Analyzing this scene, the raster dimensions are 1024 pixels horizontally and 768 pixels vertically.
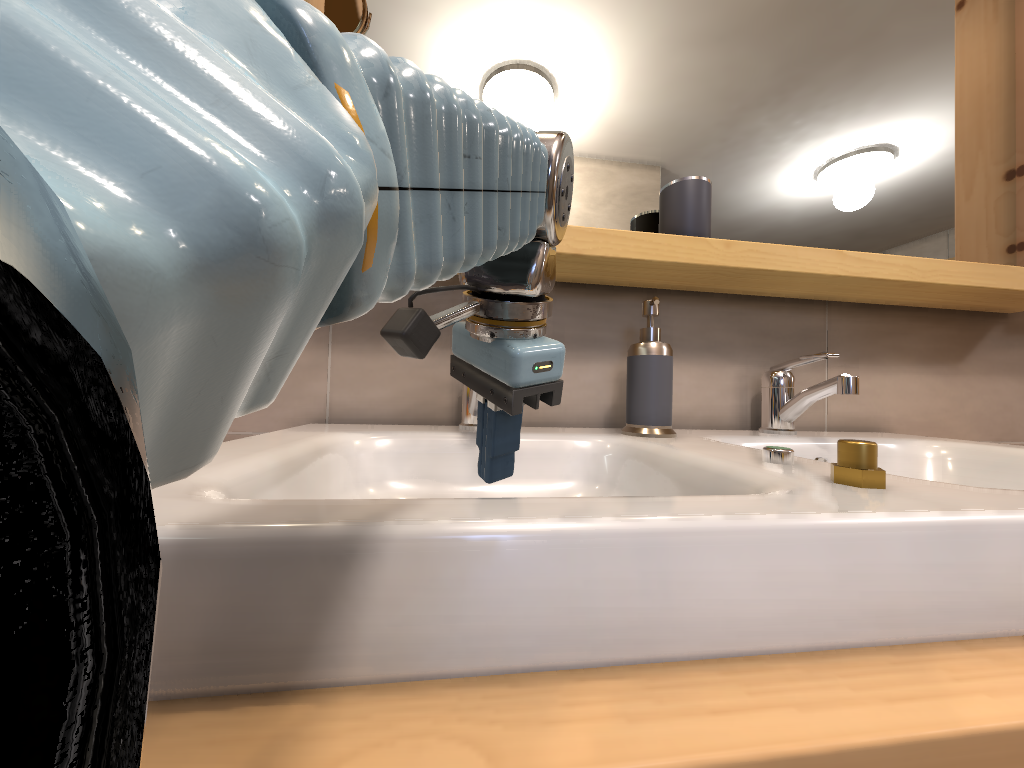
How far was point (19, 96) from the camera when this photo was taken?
30 millimetres

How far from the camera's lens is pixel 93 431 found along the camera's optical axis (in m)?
0.024

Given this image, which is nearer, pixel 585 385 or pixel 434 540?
pixel 434 540

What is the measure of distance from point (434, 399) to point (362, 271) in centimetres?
54.4

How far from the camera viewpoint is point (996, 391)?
0.773 m

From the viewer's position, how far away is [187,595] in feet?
0.473

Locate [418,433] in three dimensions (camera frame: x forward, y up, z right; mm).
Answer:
(512, -68, -128)

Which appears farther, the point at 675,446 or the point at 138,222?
the point at 675,446

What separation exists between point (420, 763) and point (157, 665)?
0.356 feet

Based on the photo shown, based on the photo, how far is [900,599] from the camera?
0.188 metres

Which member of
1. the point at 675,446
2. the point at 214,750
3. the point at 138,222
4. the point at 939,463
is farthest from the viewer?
the point at 939,463

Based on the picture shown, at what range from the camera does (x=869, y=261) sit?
1.920 ft

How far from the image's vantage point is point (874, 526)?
188 mm

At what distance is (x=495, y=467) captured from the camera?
32.5 centimetres

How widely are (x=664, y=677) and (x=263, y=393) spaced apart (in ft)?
0.602

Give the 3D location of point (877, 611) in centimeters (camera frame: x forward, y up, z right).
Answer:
(18.5, -11.3, 18.1)

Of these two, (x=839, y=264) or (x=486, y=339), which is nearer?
(x=486, y=339)

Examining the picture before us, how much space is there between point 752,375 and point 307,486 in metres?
0.737

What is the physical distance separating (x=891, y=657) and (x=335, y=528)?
0.256m

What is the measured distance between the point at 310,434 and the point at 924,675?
51.3 cm

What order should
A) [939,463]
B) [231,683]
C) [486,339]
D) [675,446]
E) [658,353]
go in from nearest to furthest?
[231,683], [486,339], [675,446], [658,353], [939,463]

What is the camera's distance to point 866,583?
185 millimetres

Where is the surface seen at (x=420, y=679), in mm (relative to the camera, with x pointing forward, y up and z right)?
(150, -119, -37)
